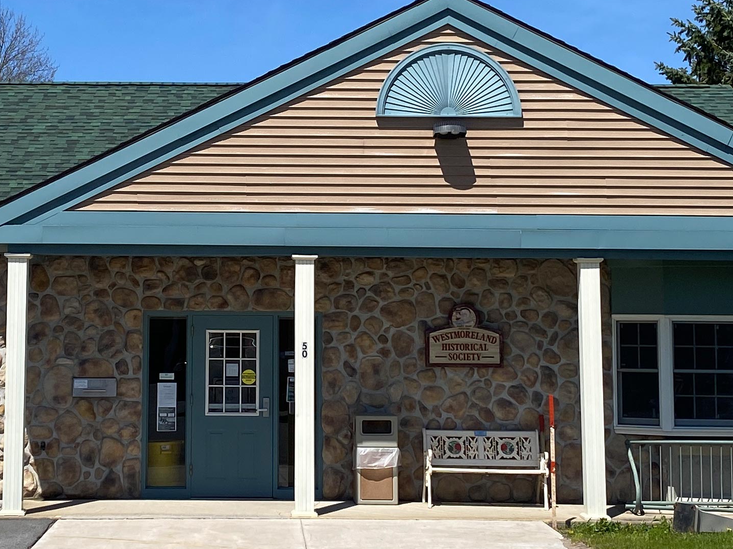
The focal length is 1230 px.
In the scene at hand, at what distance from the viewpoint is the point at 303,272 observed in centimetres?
1142

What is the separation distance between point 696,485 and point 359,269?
4.14 metres

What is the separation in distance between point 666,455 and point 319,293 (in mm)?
3967

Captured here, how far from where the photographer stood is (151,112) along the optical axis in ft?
50.5

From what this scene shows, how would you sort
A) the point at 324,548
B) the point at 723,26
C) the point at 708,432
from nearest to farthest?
the point at 324,548, the point at 708,432, the point at 723,26

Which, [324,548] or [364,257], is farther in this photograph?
[364,257]

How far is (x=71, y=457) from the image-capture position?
12859 mm

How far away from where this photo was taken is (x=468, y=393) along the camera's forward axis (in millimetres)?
12806

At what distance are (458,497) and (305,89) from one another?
4531 millimetres

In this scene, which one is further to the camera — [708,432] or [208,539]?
[708,432]

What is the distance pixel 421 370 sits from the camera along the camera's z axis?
12.9 meters

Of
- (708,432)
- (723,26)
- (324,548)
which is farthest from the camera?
(723,26)

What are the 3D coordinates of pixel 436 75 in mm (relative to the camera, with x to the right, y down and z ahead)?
(668, -1885, 11577)

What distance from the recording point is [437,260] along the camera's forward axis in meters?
12.9

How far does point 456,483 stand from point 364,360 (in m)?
1.61

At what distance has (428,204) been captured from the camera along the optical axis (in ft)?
37.6

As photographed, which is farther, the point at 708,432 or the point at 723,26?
the point at 723,26

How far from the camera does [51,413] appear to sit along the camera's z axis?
12881mm

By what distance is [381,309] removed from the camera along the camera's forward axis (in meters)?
12.9

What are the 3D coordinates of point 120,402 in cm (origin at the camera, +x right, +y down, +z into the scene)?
(-252, 132, 1289)

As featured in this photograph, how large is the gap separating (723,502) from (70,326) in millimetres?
6838

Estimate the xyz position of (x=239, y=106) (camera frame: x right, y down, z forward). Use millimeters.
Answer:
(-1162, -1552, 11413)

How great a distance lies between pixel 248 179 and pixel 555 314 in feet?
11.8
